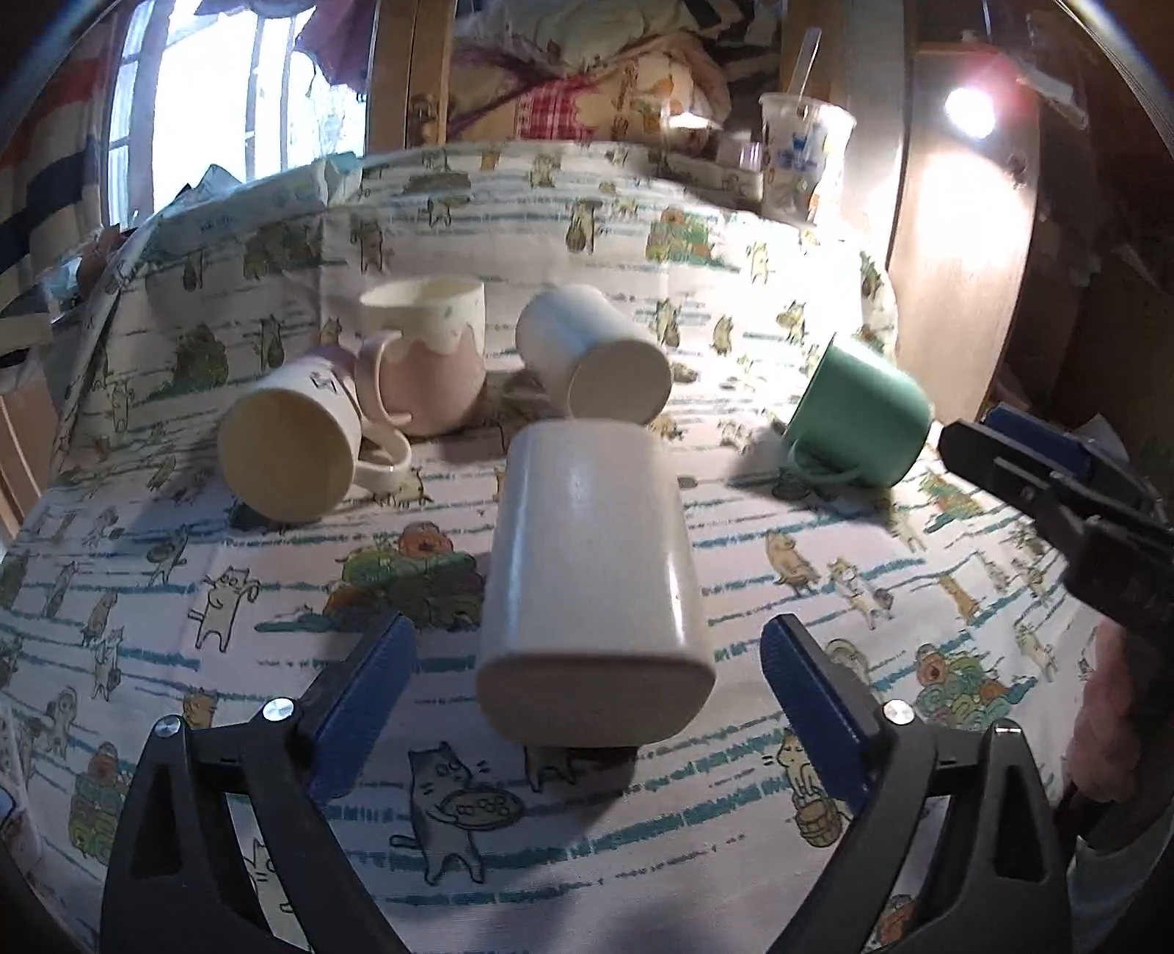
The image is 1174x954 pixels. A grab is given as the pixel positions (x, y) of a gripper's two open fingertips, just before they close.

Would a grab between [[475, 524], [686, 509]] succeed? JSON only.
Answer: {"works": true}

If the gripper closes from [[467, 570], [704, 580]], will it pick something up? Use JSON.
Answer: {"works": true}

